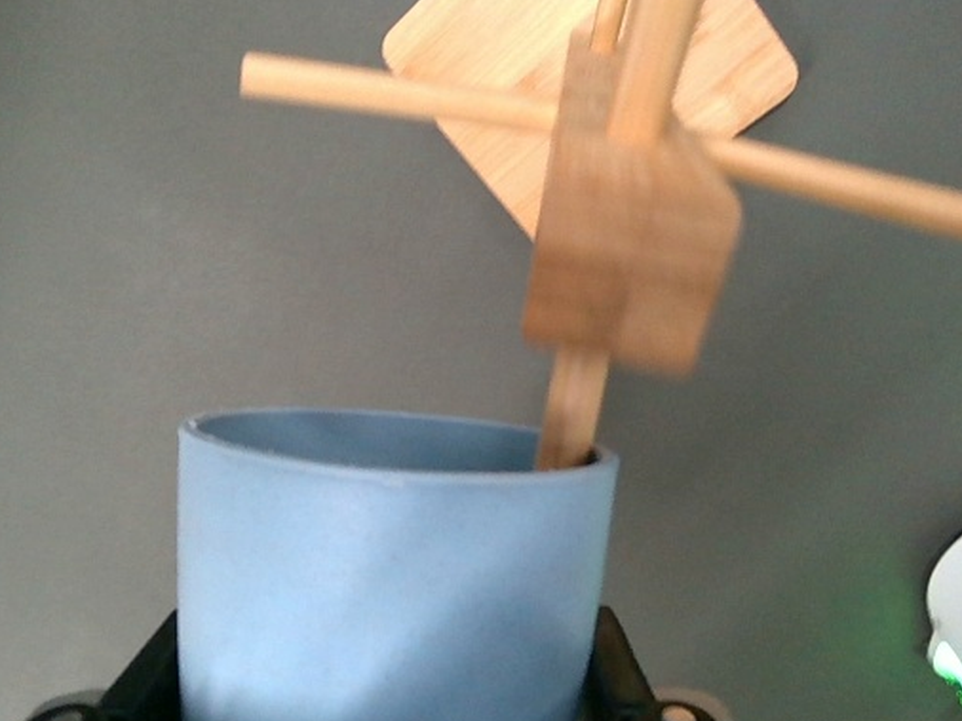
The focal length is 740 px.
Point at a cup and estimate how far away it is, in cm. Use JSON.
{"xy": [392, 584], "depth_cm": 10.1}
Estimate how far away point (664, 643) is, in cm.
58.7
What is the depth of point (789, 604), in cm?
54.7
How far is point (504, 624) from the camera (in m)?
0.107
